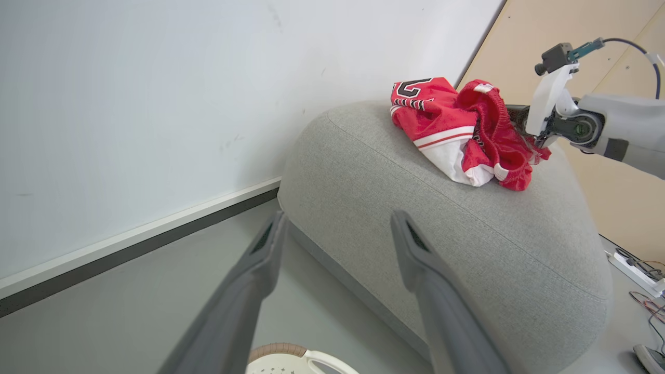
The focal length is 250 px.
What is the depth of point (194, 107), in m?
0.390
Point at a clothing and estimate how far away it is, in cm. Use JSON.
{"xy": [455, 123], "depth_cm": 35.6}
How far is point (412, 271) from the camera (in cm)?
8.0
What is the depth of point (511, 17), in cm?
127.8
